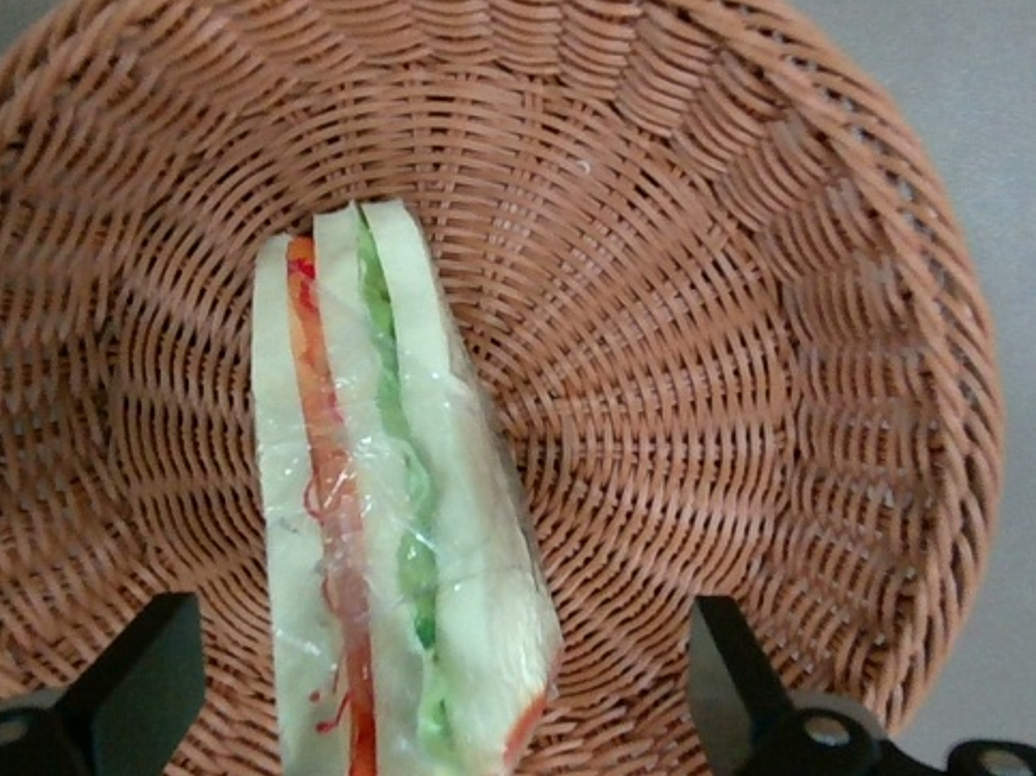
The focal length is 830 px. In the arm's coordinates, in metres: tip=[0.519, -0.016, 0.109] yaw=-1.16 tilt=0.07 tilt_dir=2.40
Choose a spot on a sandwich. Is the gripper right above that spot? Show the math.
Sandwich: at (391, 547)
Spot straight below the gripper: (455, 596)
Offset right in the picture ≈ -0.014 m
Offset up in the picture ≈ 0.007 m
Picture right, in the arm's axes = (cos(yaw), sin(yaw)) = (cos(-1.16), sin(-1.16)) = (0.399, -0.917)
Picture up, in the arm's axes = (-sin(yaw), cos(yaw)) = (0.917, 0.399)
Move = offset right * picture right + offset up * picture up = -0.014 * (0.399, -0.917) + 0.007 * (0.917, 0.399) = (0.001, 0.016) m
Goal = tip + move = (0.519, -0.016) + (0.001, 0.016) = (0.520, 0.000) m
Distance to move = sqrt(0.001^2 + 0.016^2) = 0.016 m
Lined up (within 0.02 m)? 0.016 < 0.02, so yes
